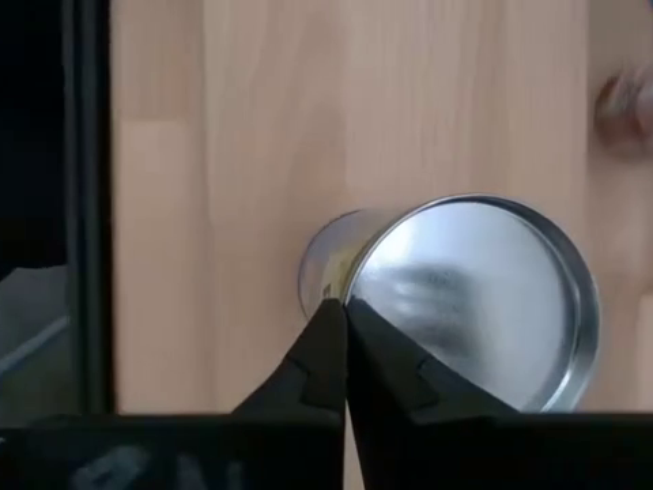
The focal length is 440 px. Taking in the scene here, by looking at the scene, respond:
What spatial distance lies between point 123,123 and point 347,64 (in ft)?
0.466

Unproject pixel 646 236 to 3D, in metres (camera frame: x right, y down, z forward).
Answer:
(0.197, -0.005, 0.278)

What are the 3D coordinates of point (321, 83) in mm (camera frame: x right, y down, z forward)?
(-3, -81, 220)

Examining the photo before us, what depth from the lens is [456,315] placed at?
0.423 ft

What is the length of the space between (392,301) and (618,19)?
26.3cm

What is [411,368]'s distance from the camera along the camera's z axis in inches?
2.72

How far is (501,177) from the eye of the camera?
0.744 ft

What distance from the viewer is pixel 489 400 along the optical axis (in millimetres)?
61

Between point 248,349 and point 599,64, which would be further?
point 599,64

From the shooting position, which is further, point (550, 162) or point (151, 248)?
point (151, 248)

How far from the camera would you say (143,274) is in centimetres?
26.7

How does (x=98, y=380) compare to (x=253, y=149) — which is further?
(x=98, y=380)

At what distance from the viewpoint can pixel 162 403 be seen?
27.0 centimetres

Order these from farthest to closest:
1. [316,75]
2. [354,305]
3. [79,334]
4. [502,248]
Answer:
1. [79,334]
2. [316,75]
3. [502,248]
4. [354,305]

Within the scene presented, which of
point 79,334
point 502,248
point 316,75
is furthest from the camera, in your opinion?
point 79,334

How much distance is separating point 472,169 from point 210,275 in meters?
0.144

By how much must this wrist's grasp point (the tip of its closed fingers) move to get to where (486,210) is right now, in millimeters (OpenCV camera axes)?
(41, -28, 19)

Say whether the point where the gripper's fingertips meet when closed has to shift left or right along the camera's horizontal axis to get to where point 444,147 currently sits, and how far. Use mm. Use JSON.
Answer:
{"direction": "right", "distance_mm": 54}

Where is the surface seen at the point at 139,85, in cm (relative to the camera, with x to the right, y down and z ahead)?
(-11.4, -9.7, 26.2)

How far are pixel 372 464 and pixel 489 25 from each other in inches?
8.71

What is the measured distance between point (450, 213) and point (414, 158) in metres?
0.102

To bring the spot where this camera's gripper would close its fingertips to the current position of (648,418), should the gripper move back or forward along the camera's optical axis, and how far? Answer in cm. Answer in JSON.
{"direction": "back", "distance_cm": 7.3}

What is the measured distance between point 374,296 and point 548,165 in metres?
0.153

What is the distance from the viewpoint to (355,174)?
223mm

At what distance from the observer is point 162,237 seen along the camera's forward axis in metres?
0.266

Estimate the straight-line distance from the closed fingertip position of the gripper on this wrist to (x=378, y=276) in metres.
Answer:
0.021

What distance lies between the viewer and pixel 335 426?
3.4 centimetres
